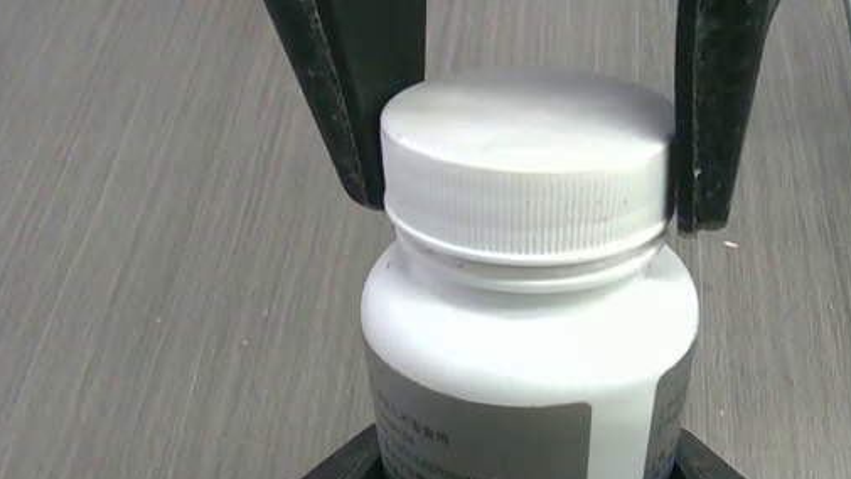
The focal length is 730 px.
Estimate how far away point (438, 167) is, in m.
0.082
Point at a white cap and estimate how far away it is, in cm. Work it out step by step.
Pixel: (524, 150)
Opposite edges: (385, 166), (666, 166)
Span in the image = 666 - 385 = 281 px
Physical span ≈ 3.4 cm
Distance from the camera = focal length · physical span / span in the image = 730 · 3.4 / 281 = 8.8 cm
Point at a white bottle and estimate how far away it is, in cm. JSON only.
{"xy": [529, 290], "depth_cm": 8.7}
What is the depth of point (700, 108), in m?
0.084
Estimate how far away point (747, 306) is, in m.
0.425
